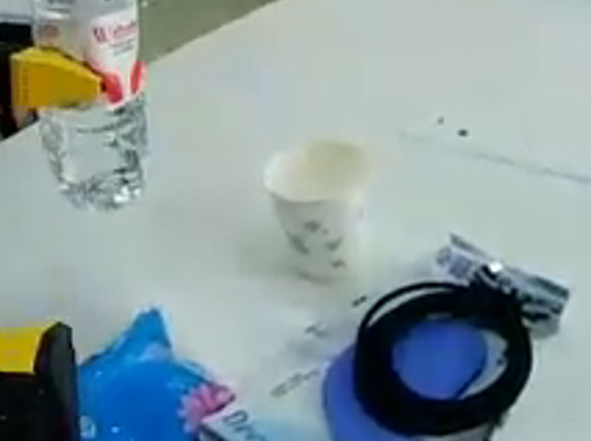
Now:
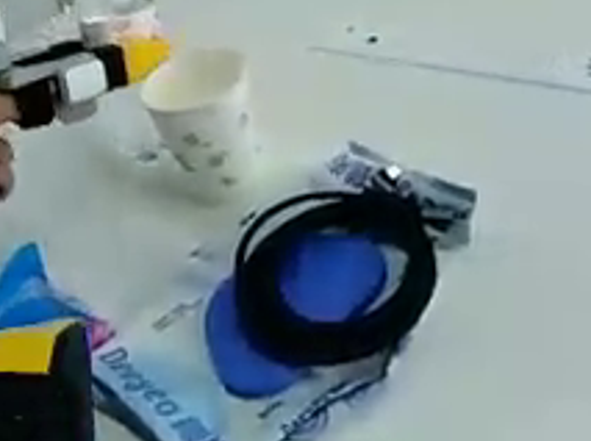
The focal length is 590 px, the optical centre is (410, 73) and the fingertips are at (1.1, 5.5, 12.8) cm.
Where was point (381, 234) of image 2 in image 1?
[482, 321]
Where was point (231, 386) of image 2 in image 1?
out of view
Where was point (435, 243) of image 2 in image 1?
[531, 333]
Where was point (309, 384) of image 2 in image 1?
out of view
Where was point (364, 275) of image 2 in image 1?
[468, 357]
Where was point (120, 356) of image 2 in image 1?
[241, 418]
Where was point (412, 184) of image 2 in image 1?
[512, 280]
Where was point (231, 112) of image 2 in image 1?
[350, 206]
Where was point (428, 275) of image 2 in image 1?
[525, 361]
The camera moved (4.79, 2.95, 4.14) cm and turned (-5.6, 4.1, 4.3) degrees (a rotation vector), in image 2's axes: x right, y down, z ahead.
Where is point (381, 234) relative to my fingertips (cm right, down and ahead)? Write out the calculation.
Match in image 1: (482, 321)
Lens distortion: too large to triangulate
Depth by eye ≈ 31.9 cm
Right of the camera ≈ -1.6 cm
Down from the camera ≈ 8.9 cm
Offset = (right, down, depth) − fingertips = (-1.6, 8.9, 31.9) − (1.1, 5.5, 12.8) = (-2.7, 3.4, 19.1) cm
Between the fingers? no
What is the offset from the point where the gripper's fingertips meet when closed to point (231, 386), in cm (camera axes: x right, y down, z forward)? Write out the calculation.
Match in image 1: out of view, so can't triangulate
Depth by eye ≈ 24.5 cm
Right of the camera ≈ -8.6 cm
Down from the camera ≈ 15.1 cm
Offset = (right, down, depth) − fingertips = (-8.6, 15.1, 24.5) − (1.1, 5.5, 12.8) = (-9.7, 9.6, 11.7) cm
Between the fingers? no
